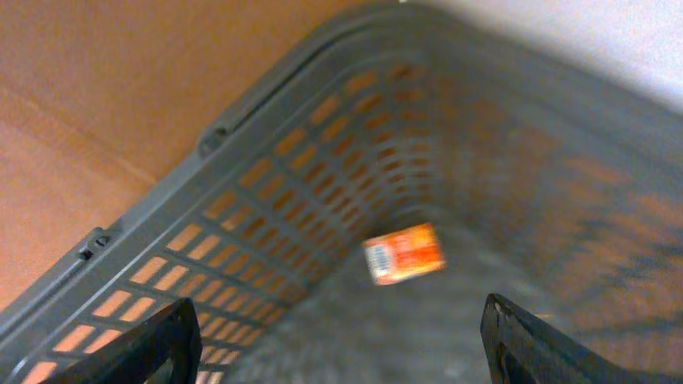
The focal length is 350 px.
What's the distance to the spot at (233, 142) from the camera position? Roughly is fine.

236 mm

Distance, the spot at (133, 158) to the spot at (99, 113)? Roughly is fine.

47 mm

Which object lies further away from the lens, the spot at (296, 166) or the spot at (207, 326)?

the spot at (207, 326)

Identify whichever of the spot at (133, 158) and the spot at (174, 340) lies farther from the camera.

the spot at (133, 158)

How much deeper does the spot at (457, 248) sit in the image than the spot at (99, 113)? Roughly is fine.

138 mm

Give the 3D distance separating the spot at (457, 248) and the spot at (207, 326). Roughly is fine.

286 mm

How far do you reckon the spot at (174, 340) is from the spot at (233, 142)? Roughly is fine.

172 mm

